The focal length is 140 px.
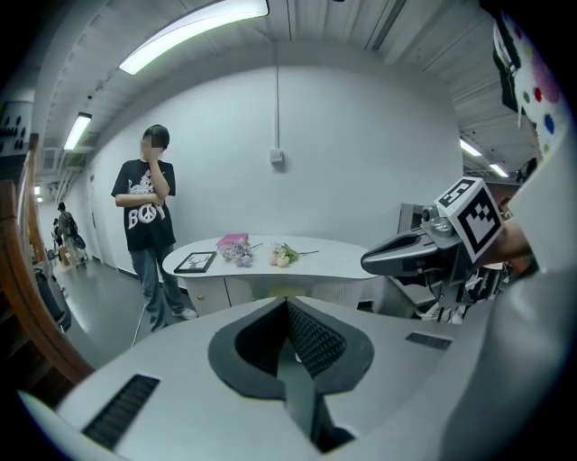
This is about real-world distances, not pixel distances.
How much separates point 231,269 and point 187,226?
2.839 feet

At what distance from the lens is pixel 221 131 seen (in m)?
0.870

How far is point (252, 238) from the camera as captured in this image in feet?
3.121

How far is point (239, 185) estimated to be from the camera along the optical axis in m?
0.961

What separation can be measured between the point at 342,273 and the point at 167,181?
119.7 cm

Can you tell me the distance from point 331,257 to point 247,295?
1.826 feet

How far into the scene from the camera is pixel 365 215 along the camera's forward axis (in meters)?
0.942

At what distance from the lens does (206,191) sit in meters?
0.988

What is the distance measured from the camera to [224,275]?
1.676 ft

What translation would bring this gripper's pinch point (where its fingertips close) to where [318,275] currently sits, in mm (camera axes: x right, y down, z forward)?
(120, 125, 404)

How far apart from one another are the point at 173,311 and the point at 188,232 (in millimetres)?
790

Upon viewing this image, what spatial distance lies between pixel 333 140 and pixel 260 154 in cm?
53.4

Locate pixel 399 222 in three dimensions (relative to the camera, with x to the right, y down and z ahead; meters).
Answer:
(0.924, -0.064, 0.920)

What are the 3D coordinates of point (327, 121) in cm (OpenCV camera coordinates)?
(30.1, -79.6, 80.8)

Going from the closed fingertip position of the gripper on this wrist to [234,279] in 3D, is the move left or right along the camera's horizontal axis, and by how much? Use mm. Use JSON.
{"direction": "left", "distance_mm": 270}

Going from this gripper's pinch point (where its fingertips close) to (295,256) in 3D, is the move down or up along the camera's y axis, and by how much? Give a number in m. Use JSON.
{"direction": "down", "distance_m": 0.068}

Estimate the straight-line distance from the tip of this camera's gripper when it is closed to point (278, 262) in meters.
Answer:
0.471

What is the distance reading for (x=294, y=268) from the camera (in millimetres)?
562

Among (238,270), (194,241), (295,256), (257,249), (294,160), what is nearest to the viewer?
(238,270)

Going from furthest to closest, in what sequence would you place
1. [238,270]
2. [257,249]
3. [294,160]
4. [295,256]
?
[294,160] → [257,249] → [295,256] → [238,270]

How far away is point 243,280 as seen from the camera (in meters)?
0.733

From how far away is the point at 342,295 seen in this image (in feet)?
1.976

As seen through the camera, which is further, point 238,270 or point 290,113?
point 290,113

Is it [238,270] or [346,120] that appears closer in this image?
[238,270]

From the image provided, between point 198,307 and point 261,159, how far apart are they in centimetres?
102.2

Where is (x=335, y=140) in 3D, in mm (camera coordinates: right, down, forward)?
(355, -643, 839)

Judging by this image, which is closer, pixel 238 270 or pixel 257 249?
pixel 238 270
